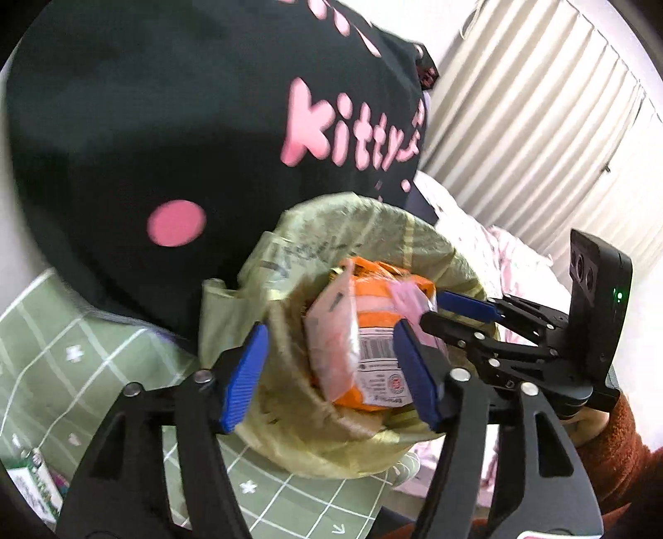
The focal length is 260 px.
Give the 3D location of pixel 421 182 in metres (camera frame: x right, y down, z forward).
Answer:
(0.443, -0.398, 1.113)

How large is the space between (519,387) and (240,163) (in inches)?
7.15

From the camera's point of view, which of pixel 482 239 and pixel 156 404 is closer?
pixel 156 404

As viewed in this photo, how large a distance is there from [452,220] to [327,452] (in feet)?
3.932

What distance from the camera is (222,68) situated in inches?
4.03

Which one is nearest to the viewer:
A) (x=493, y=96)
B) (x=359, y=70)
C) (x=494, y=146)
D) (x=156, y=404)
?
(x=156, y=404)

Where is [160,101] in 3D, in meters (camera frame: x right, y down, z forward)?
(-0.084, -0.083, 0.087)

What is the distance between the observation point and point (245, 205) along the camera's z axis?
166 millimetres

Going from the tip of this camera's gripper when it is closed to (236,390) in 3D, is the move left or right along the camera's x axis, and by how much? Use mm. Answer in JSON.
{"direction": "left", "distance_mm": 32}

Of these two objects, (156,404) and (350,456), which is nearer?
(156,404)

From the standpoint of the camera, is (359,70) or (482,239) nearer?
(359,70)

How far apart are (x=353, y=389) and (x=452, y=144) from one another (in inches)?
71.65

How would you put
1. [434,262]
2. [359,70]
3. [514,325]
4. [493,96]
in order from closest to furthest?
[514,325] → [359,70] → [434,262] → [493,96]

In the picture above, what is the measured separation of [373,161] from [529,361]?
0.277 metres

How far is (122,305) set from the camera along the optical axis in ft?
0.451

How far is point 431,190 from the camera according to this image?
112.8 cm

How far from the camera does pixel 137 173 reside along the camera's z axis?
96 mm

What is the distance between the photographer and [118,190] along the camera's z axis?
9.2 centimetres

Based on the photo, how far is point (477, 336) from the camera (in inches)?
5.69

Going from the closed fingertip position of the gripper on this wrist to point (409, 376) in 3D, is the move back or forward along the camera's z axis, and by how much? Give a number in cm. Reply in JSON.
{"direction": "back", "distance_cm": 3.6}

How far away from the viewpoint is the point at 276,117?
144mm

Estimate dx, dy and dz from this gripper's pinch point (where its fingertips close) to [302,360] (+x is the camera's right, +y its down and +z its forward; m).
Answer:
(-0.015, 0.023, 0.016)

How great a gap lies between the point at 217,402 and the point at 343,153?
0.721 feet

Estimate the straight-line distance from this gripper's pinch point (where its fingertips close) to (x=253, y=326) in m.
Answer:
0.039

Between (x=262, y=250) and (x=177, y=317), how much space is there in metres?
0.089

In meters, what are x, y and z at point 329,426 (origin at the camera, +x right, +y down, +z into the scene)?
(0.001, 0.096, 0.131)

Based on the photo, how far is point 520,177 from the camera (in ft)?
4.387
